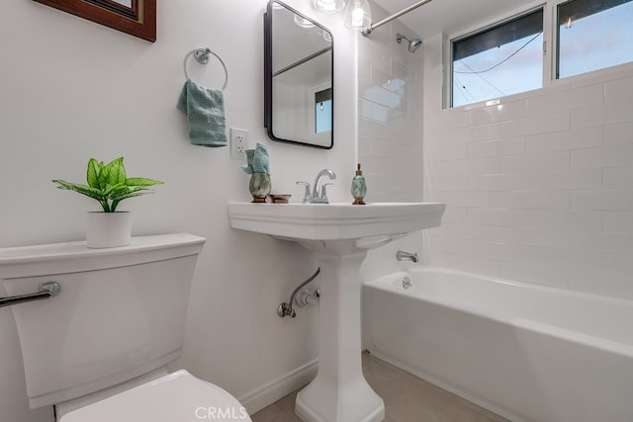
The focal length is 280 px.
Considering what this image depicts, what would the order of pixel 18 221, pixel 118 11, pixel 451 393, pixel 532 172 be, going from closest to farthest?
pixel 18 221
pixel 118 11
pixel 451 393
pixel 532 172

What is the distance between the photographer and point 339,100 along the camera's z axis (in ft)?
5.60

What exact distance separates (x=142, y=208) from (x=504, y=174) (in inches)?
83.8

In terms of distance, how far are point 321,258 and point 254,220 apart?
13.7 inches

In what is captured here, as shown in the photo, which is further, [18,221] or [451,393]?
[451,393]

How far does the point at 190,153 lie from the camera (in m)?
1.10

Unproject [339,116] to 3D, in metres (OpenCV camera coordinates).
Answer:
(0.14, -0.57, 1.71)

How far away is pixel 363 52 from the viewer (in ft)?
6.05

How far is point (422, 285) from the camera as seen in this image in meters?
2.09

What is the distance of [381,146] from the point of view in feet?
6.46

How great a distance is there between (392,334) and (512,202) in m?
1.20

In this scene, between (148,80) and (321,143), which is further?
(321,143)

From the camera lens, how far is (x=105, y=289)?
2.41 feet

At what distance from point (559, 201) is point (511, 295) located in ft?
2.15

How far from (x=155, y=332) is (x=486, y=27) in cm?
274

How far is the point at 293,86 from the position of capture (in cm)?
145

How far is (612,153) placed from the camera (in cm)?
157

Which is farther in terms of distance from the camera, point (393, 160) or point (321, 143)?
point (393, 160)

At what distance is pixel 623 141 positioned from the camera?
5.04 feet

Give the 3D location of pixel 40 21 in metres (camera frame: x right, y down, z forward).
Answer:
(-0.79, -0.54, 0.81)

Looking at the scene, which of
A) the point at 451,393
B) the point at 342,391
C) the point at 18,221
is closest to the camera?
the point at 18,221

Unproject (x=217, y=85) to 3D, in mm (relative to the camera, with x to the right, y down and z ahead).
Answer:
(-411, -520, 1172)

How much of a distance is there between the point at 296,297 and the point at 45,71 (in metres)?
1.27
